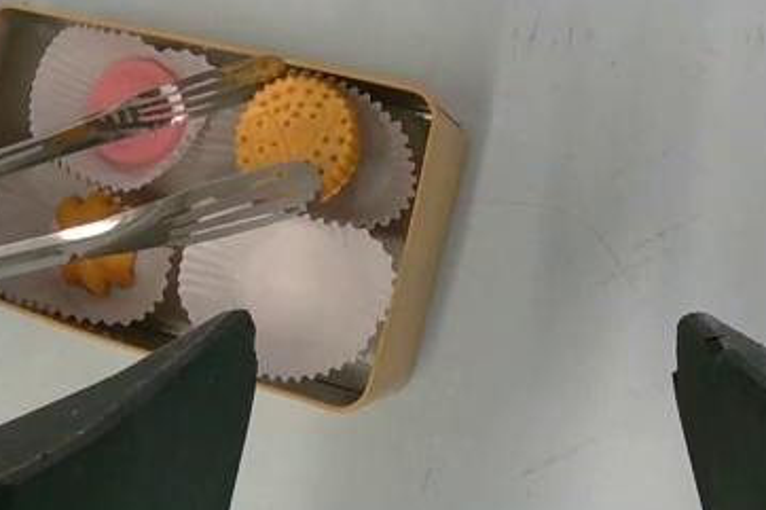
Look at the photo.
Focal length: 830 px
[request] In a straight line, how far is the gold rectangular tin located at (428, 221) from the fingertips? A rough figure will do.
[reply] Looks like 15 centimetres.
